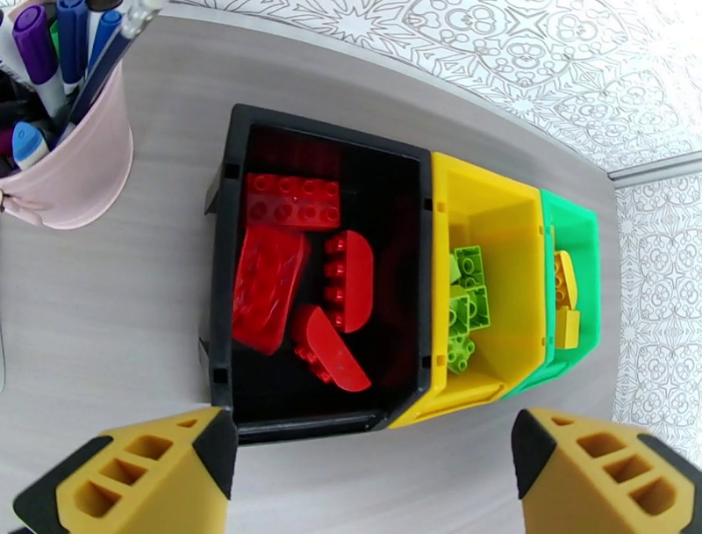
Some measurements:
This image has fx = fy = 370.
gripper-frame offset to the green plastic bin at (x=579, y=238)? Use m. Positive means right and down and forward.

(+0.229, +0.051, +0.252)

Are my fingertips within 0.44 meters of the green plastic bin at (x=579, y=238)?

Yes

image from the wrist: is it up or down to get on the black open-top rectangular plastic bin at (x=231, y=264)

up

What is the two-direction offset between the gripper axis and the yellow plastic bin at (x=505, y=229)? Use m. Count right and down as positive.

(+0.119, +0.028)

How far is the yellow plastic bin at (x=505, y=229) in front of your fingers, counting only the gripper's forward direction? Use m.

0.215

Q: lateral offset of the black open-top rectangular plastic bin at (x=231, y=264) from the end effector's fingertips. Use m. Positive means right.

-0.057

